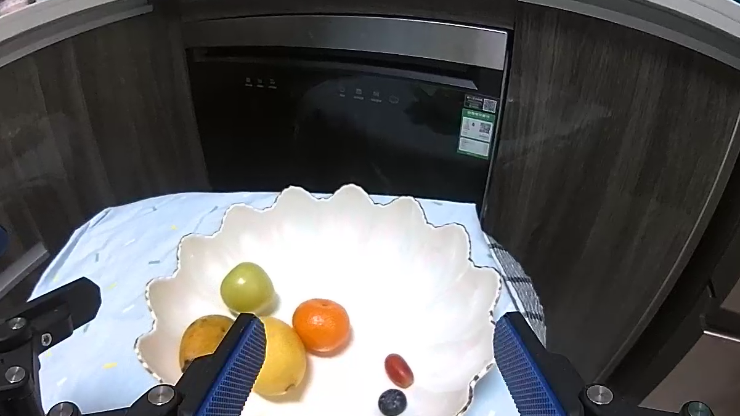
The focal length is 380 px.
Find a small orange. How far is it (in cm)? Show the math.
Location: (320, 320)
Opposite edges: (308, 300), (337, 349)
Apparent size = √((337 − 308)² + (349 − 300)²) = 57 px
Physical size ≈ 4.5 cm
Distance from the camera = focal length × physical size ÷ apparent size = 380 × 4.5 ÷ 57 = 30.0 cm
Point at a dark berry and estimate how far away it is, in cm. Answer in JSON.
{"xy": [392, 401], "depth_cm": 25.0}
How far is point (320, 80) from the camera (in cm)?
54.3
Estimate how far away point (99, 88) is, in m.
0.51
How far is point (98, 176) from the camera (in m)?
0.57
